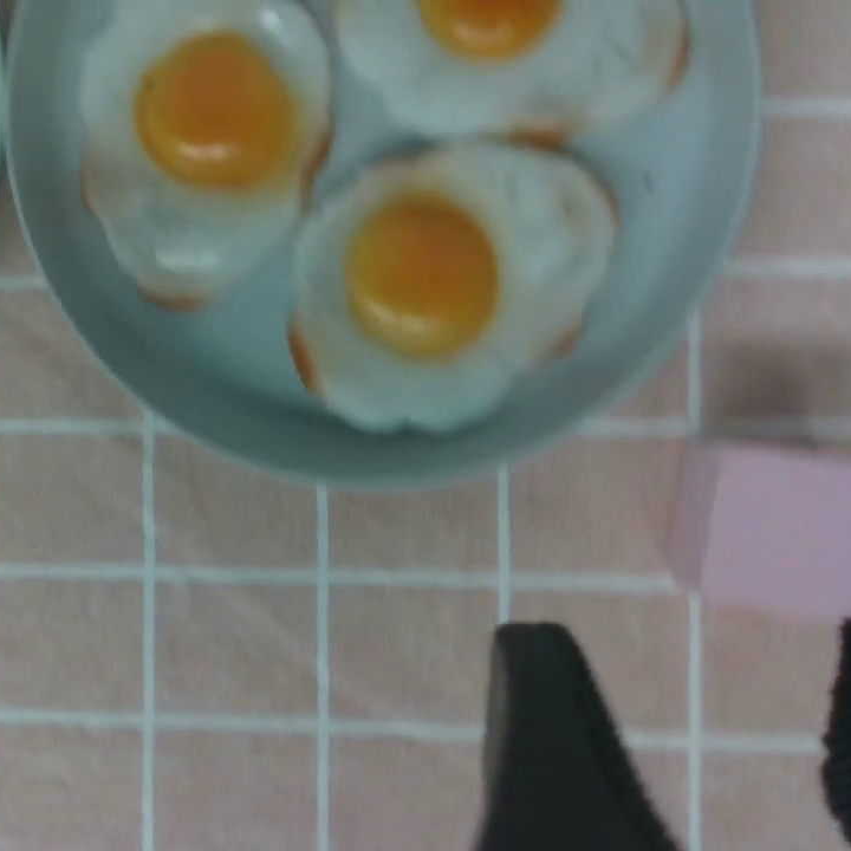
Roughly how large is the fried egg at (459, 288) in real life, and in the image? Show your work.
Physical span ≈ 7.6 cm
Endpoints: (294, 275), (589, 299)
Span in pixels = √((589 − 294)² + (299 − 275)²) = 296 px
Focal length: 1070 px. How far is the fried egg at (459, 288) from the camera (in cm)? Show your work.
Distance = focal length × physical span / span in pixels = 1070 × 7.6 / 296 = 27.5 cm
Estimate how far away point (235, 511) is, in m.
0.291
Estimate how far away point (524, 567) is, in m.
0.282
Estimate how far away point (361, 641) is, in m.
0.287
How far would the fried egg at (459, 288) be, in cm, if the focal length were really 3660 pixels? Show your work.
Distance = focal length × physical span / span in pixels = 3660 × 7.6 / 296 = 94.0 cm
